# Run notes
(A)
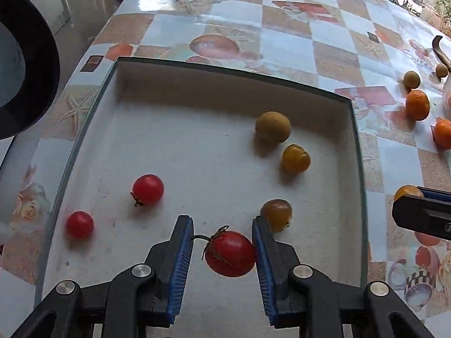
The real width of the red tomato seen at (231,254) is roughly 0.9 inches.
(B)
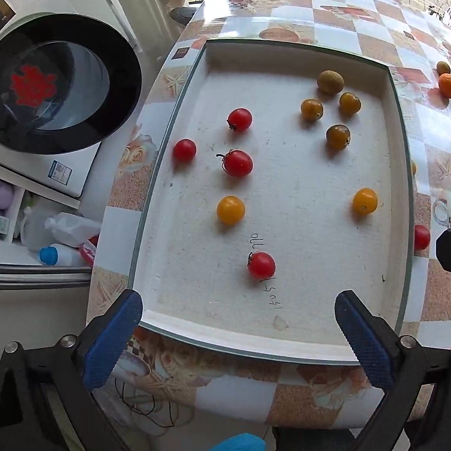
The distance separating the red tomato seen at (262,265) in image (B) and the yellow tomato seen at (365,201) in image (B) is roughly 3.9 inches.
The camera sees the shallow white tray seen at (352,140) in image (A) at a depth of 7.5 inches.
